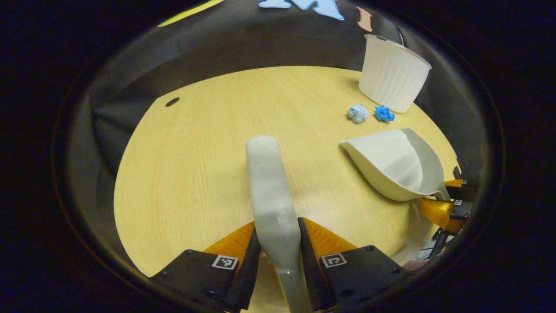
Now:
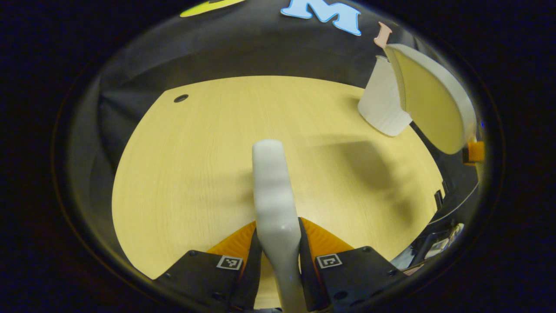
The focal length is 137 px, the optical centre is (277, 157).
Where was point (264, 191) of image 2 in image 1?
moved
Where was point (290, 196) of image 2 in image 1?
moved
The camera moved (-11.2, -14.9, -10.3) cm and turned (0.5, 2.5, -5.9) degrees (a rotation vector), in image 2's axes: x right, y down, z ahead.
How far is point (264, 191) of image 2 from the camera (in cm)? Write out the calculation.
Match in image 1: it moved, so can't triangulate
Estimated depth ~ 12.3 cm
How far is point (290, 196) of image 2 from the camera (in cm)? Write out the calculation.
Match in image 1: it moved, so can't triangulate
Estimated depth ~ 12.3 cm
